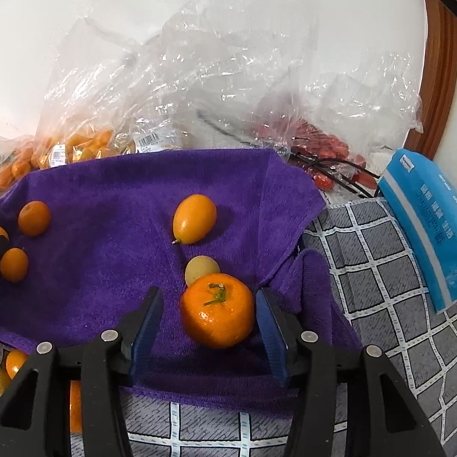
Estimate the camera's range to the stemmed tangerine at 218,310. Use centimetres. Approx. 10.6 centimetres
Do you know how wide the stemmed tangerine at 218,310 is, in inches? Approx. 1.5 inches
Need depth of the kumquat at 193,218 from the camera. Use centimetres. Approx. 17.1 centimetres
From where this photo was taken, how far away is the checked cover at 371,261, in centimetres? Approx. 16.0 centimetres
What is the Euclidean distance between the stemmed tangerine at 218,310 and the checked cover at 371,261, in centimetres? Approx. 14.6 centimetres
